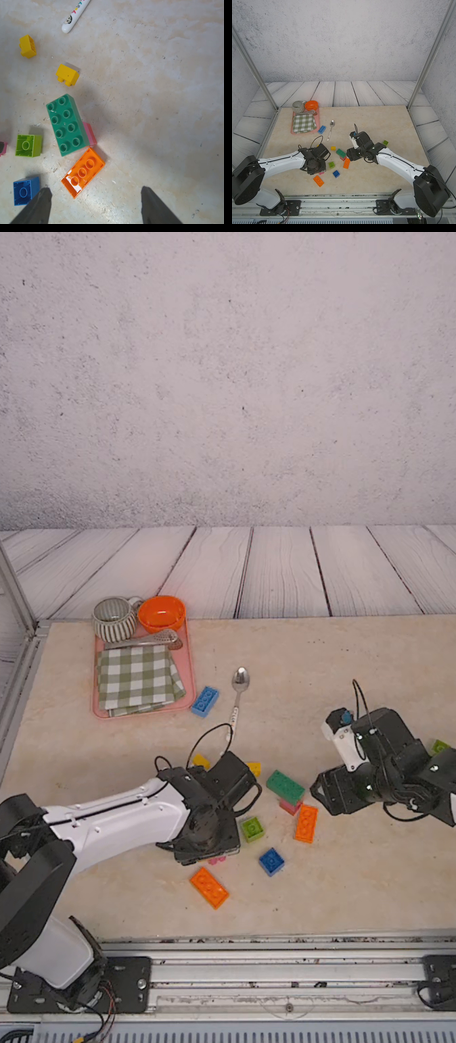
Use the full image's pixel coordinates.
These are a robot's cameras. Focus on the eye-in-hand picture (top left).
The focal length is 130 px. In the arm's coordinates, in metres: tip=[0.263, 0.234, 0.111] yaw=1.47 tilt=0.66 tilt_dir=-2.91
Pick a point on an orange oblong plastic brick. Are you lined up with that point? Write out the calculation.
Orange oblong plastic brick: at (83, 172)
Going straight down, the gripper lands at: (114, 164)
Error right in the picture: about -0.043 m
Error up in the picture: about -0.011 m
Picture right, in the arm's axes = (cos(yaw), sin(yaw)) = (cos(1.47), sin(1.47)) = (0.101, 0.995)
Picture up, in the arm's axes = (-sin(yaw), cos(yaw)) = (-0.995, 0.101)
Move = error right * picture right + error up * picture up = -0.043 * (0.101, 0.995) + (-0.011) * (-0.995, 0.101) = (0.007, -0.044) m
Target = tip + move = (0.263, 0.234) + (0.007, -0.044) = (0.270, 0.190) m
Distance to move = sqrt(0.007^2 + (-0.044)^2) = 0.045 m
Lined up (within 0.02 m)? 0.045 >= 0.02, so no
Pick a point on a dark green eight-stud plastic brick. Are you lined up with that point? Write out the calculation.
Dark green eight-stud plastic brick: at (67, 124)
Going straight down, the gripper lands at: (114, 164)
Error right in the picture: about -0.046 m
Error up in the picture: about 0.049 m
Picture right, in the arm's axes = (cos(yaw), sin(yaw)) = (cos(1.47), sin(1.47)) = (0.101, 0.995)
Picture up, in the arm's axes = (-sin(yaw), cos(yaw)) = (-0.995, 0.101)
Move = error right * picture right + error up * picture up = -0.046 * (0.101, 0.995) + 0.049 * (-0.995, 0.101) = (-0.053, -0.041) m
Target = tip + move = (0.263, 0.234) + (-0.053, -0.041) = (0.210, 0.193) m
Distance to move = sqrt((-0.053)^2 + (-0.041)^2) = 0.067 m
Lined up (within 0.02 m)? 0.067 >= 0.02, so no
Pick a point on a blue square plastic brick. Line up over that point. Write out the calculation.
Blue square plastic brick: at (25, 190)
Going straight down, the gripper lands at: (114, 164)
Error right in the picture: about -0.127 m
Error up in the picture: about -0.036 m
Picture right, in the arm's axes = (cos(yaw), sin(yaw)) = (cos(1.47), sin(1.47)) = (0.101, 0.995)
Picture up, in the arm's axes = (-sin(yaw), cos(yaw)) = (-0.995, 0.101)
Move = error right * picture right + error up * picture up = -0.127 * (0.101, 0.995) + (-0.036) * (-0.995, 0.101) = (0.023, -0.130) m
Target = tip + move = (0.263, 0.234) + (0.023, -0.130) = (0.286, 0.104) m
Distance to move = sqrt(0.023^2 + (-0.130)^2) = 0.132 m
Lined up to begin with (within 0.02 m)? 0.132 >= 0.02, so no
